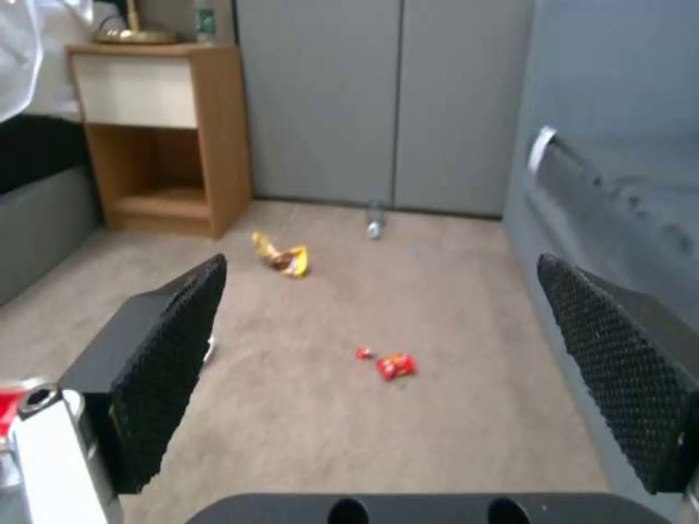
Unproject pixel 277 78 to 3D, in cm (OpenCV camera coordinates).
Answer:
(-26.5, -50.3, 131.0)

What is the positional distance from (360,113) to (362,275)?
524mm

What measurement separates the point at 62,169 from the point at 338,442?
1035 millimetres

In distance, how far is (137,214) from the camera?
1227mm

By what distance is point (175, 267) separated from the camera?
1064mm

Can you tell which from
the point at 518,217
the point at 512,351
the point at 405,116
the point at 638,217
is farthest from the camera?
the point at 405,116

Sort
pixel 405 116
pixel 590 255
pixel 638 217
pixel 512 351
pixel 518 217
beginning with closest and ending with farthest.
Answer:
pixel 638 217
pixel 590 255
pixel 512 351
pixel 518 217
pixel 405 116

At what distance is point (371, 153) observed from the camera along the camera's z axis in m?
1.371

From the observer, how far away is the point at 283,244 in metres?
1.174

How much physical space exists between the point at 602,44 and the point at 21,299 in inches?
64.03

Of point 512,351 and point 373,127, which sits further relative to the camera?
point 373,127

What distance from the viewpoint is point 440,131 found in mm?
1300

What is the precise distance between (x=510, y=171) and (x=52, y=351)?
1.401 meters

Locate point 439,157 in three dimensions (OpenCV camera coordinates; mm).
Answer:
(335, -291, 1335)

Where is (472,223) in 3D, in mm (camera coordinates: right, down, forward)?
(457, -106, 1325)

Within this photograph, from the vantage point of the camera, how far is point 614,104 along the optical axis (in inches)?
38.50

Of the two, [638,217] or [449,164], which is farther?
[449,164]

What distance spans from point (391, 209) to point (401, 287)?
47.8cm

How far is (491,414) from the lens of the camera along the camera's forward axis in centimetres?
66.4

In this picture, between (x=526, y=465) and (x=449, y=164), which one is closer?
(x=526, y=465)

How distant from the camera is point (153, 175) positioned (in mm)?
1417

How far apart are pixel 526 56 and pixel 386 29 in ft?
1.516

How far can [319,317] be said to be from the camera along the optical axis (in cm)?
88.1
